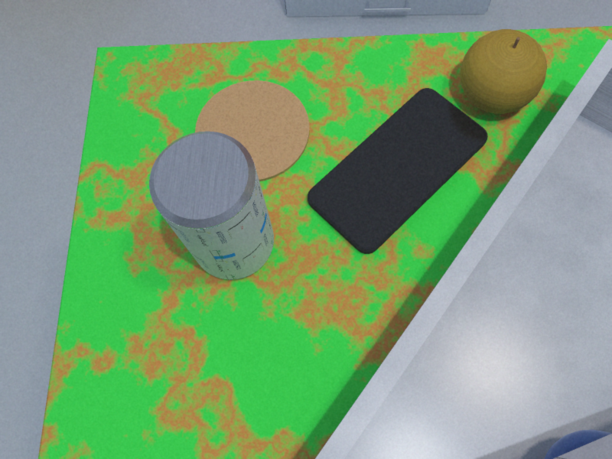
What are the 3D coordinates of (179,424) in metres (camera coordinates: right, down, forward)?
(-0.092, 0.142, 0.400)

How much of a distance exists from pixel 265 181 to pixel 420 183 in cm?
12.9

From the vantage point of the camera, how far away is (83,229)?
18.01 inches

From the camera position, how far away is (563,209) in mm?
443

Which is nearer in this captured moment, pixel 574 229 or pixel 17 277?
pixel 574 229

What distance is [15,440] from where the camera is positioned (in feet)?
4.257

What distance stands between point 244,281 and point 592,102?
0.320 meters

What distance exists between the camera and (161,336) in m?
0.423

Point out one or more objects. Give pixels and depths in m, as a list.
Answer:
- can [213, 203]: 0.327 m
- phone [396, 170]: 0.455 m

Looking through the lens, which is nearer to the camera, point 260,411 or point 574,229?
point 260,411

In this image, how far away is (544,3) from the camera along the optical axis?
66.25 inches

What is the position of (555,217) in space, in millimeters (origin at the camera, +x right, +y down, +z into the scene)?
(200, -9, 440)

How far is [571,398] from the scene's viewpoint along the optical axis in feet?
1.285

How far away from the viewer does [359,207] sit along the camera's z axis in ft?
1.460

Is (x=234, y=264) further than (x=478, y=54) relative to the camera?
No

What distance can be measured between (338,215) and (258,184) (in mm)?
113

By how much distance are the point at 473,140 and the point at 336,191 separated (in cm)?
12.4

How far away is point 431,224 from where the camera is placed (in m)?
0.446
